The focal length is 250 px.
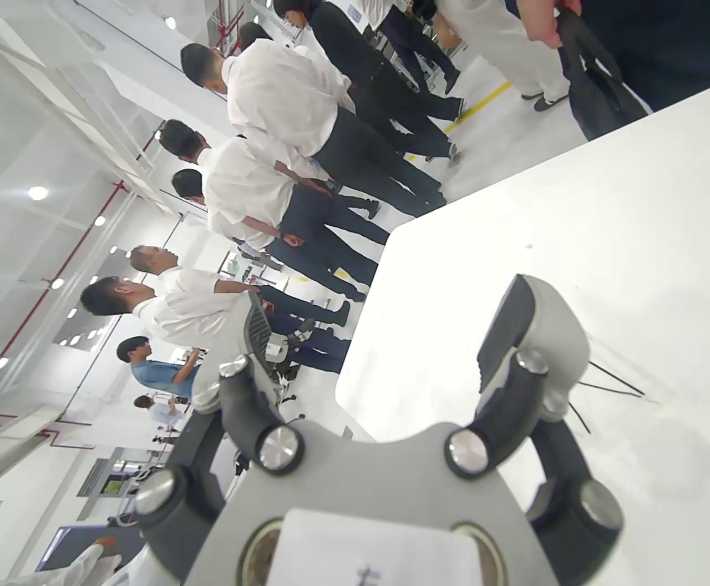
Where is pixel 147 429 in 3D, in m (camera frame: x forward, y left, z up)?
(4.584, 4.243, -2.882)

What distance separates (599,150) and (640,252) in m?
0.20

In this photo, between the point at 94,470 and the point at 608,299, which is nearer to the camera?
the point at 608,299

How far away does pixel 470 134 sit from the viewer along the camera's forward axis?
6.946ft

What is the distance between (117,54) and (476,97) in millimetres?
4510

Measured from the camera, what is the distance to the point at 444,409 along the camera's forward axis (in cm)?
41.6

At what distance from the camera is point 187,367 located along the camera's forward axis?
2.52 metres

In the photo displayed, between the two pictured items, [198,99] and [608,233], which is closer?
[608,233]

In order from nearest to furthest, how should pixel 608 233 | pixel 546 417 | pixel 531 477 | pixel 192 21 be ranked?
1. pixel 546 417
2. pixel 531 477
3. pixel 608 233
4. pixel 192 21

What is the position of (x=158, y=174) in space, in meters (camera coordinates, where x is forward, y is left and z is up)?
(5.330, 4.682, 2.140)

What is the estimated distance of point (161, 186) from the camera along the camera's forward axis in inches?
210.36

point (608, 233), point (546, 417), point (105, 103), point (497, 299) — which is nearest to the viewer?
point (546, 417)

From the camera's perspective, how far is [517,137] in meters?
1.61

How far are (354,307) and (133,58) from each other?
4.53 meters

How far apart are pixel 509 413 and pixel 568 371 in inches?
1.14

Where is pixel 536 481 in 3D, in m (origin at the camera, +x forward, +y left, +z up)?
(0.281, -0.182, -0.235)

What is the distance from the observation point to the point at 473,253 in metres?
0.52

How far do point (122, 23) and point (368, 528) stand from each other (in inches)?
222.46

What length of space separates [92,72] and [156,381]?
4.33m

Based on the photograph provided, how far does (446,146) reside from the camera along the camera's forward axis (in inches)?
81.11

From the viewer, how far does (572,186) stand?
15.68 inches

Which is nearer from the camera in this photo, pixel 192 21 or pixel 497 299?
pixel 497 299

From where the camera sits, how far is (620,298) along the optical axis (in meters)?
0.29
